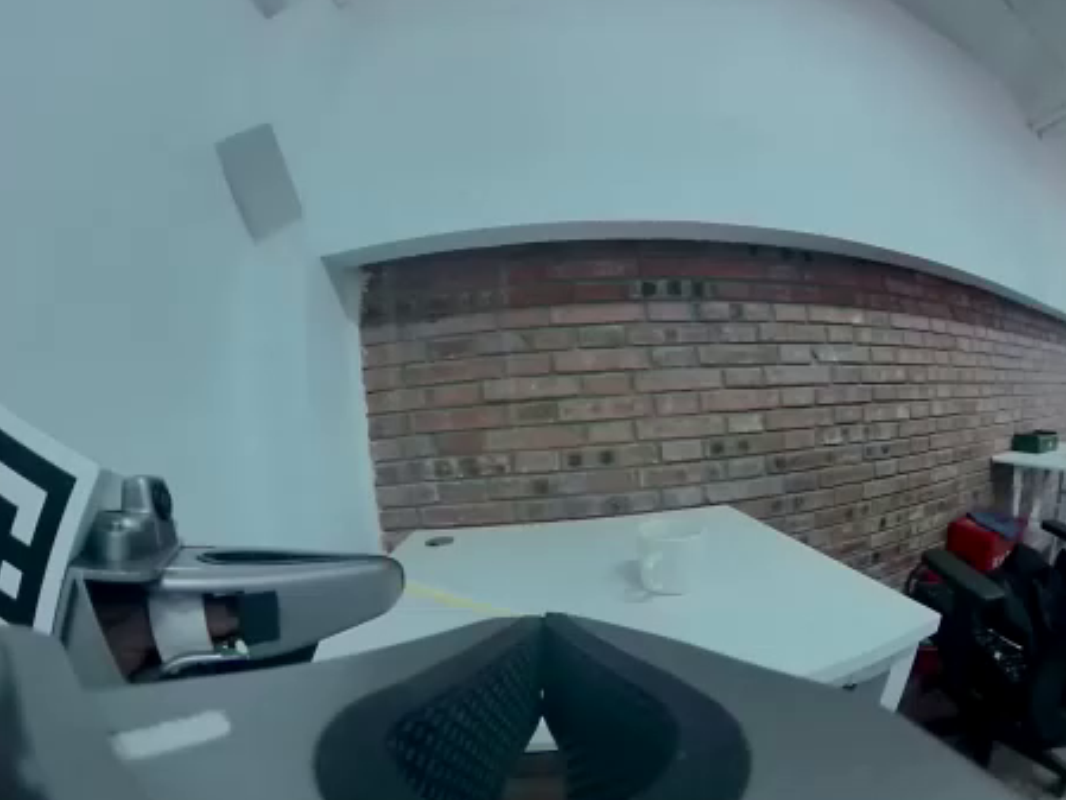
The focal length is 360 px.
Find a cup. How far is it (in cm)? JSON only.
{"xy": [673, 547], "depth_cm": 46.1}
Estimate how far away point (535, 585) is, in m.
0.561
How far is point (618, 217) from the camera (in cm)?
67.6
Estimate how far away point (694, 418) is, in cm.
86.0
